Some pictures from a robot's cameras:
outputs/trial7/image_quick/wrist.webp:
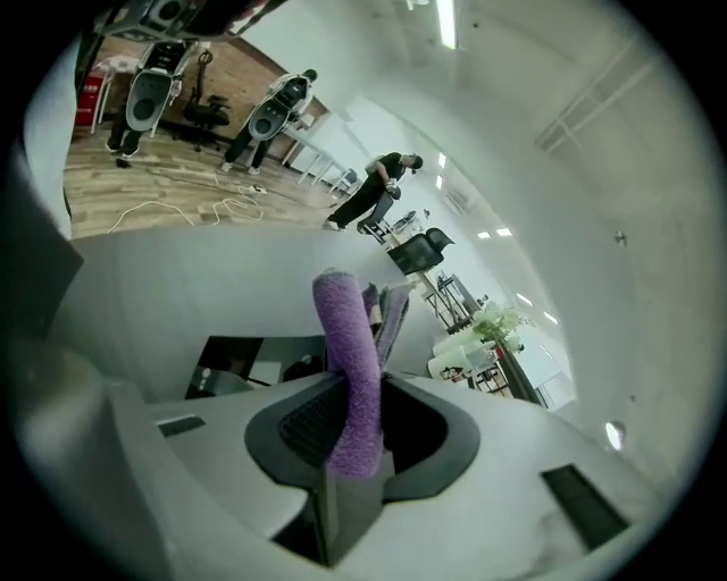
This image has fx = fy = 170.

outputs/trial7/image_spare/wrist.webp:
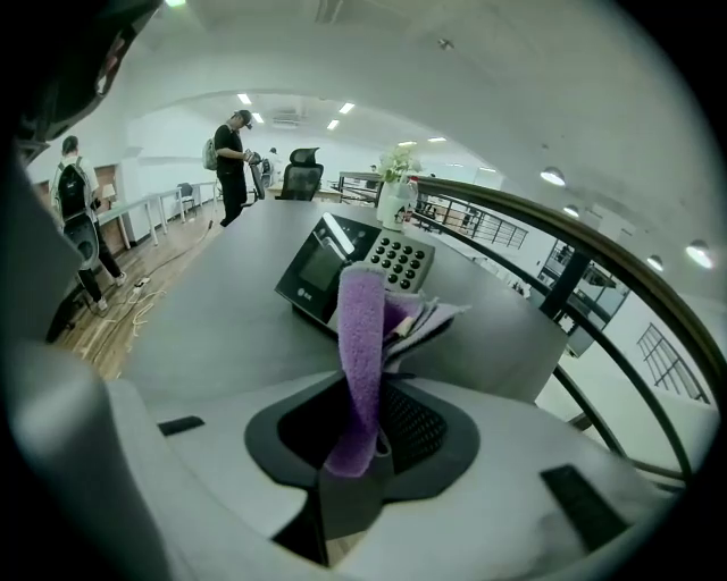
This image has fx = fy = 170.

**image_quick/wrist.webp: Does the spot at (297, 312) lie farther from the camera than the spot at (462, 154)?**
no

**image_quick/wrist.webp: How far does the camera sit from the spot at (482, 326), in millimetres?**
~481mm

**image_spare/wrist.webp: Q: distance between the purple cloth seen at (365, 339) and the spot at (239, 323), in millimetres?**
~173mm

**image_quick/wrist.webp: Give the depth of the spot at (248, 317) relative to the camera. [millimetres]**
~209mm

